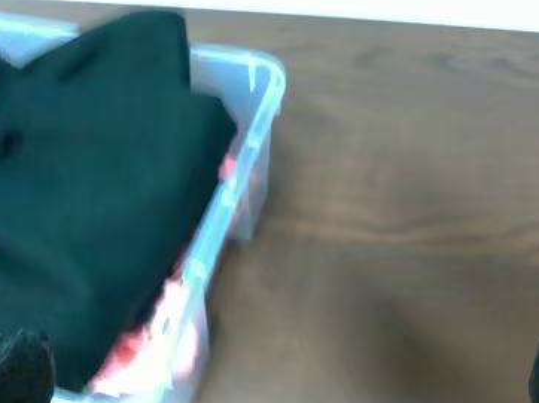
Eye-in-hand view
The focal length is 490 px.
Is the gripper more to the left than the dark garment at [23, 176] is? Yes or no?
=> No
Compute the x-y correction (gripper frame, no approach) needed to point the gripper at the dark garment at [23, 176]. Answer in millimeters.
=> Left by 168 mm, down by 42 mm
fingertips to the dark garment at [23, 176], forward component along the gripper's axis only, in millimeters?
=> Around 203 mm
